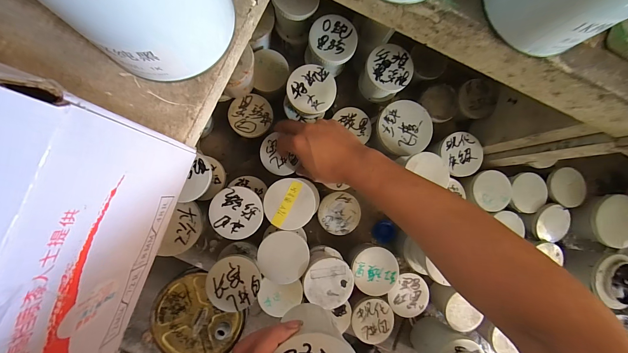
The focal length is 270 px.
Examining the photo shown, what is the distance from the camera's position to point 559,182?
0.483 m

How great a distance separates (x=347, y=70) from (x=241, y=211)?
0.344m

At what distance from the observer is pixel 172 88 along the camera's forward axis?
0.712ft

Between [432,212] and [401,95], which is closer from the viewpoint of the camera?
[432,212]

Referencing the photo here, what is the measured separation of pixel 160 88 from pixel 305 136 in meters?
0.185

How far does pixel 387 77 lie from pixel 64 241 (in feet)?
1.335

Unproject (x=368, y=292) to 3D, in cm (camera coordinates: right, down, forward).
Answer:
(9.1, 19.2, 44.8)

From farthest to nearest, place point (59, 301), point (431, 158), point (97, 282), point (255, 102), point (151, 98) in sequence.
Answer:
point (255, 102) → point (431, 158) → point (151, 98) → point (97, 282) → point (59, 301)

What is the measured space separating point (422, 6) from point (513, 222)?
424mm

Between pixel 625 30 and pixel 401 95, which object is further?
pixel 401 95

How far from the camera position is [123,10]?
0.137 m

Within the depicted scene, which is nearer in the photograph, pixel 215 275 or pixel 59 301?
pixel 59 301

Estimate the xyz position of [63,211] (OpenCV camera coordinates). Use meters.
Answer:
(-0.094, 0.013, 0.101)

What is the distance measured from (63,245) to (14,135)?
55mm

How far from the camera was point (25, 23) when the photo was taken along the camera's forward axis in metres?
0.210

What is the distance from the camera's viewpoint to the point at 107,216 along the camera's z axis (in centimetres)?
12.9

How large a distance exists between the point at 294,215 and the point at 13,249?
0.306 metres

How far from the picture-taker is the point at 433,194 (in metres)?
0.282

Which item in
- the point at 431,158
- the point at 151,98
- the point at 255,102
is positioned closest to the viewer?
the point at 151,98

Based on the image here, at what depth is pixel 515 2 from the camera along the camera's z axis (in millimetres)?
220

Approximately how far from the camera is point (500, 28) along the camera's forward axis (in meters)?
0.236

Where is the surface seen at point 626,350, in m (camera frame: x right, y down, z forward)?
(0.214, 0.119, 0.185)

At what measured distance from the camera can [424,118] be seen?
17.81 inches
